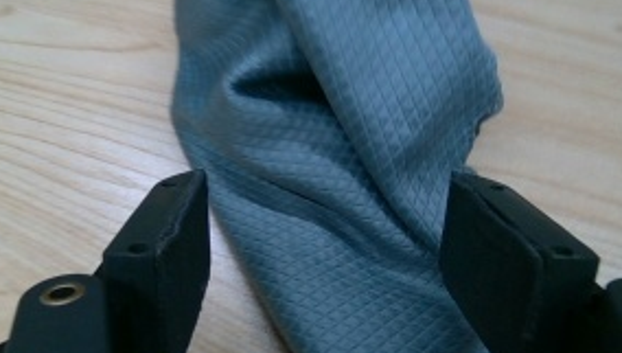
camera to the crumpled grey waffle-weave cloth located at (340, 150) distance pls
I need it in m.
About 0.107 m from the camera.
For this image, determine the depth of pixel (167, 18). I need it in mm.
Looks like 179 mm.
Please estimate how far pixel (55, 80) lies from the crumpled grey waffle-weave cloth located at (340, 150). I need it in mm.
Around 114 mm, point to point.
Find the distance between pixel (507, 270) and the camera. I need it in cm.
It's about 7.4 cm away.
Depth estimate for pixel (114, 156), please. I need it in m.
Pixel (114, 156) sits about 0.145 m away.
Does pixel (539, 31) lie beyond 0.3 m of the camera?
nope
